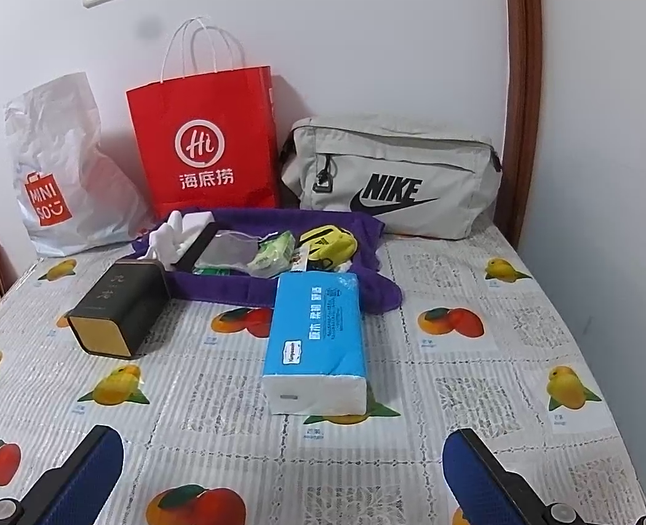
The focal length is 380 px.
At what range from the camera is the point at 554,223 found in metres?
0.64

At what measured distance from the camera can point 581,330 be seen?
1.830ft

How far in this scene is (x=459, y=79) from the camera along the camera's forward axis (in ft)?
2.18

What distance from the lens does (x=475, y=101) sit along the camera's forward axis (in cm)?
68.8

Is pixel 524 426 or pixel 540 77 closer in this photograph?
pixel 524 426

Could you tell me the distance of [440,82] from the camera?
0.67 metres

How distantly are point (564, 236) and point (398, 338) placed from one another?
44.5cm

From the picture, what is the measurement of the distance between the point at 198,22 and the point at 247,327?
56.9 centimetres

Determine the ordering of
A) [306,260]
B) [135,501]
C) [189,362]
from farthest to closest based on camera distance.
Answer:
[306,260], [189,362], [135,501]

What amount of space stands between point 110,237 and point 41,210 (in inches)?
5.61

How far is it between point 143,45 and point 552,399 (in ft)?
2.77

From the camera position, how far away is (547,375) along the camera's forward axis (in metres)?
0.36

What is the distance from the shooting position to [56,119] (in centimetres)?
46.4

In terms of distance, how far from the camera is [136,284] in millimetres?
403

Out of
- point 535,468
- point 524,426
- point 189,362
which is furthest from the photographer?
point 189,362

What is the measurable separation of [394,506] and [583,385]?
10.37 inches

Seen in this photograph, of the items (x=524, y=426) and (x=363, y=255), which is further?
(x=363, y=255)

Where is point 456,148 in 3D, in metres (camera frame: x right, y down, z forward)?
(0.222, -0.193, 0.586)

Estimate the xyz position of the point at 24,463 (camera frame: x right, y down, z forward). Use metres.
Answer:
(-0.295, 0.189, 0.248)

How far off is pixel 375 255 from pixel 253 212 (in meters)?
0.22

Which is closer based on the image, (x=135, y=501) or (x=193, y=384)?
(x=135, y=501)

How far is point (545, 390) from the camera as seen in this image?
0.34 metres

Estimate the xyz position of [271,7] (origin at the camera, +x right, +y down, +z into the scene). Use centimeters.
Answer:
(-7.8, -47.6, 58.0)
